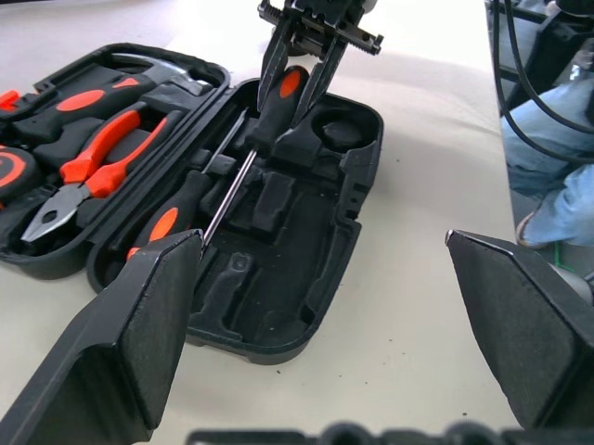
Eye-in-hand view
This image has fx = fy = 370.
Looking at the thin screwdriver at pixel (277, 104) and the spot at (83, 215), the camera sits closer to the spot at (83, 215).
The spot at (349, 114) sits 33 centimetres from the camera.
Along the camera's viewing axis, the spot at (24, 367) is 19 centimetres out.
